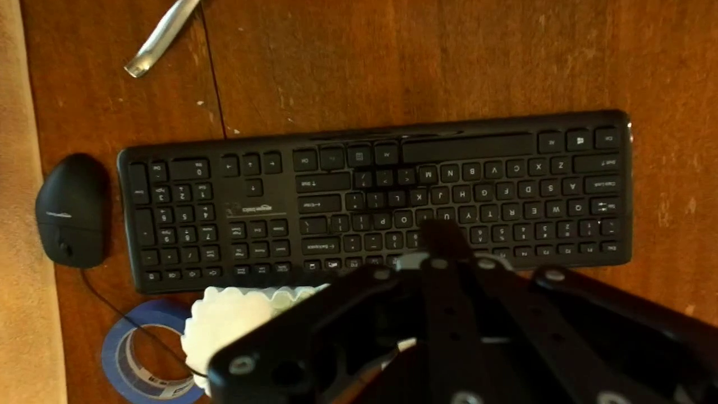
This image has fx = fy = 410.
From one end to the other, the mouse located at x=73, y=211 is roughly 10.4 centimetres.
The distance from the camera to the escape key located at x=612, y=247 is 36.1 centimetres.
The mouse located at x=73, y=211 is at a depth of 36.6 centimetres.
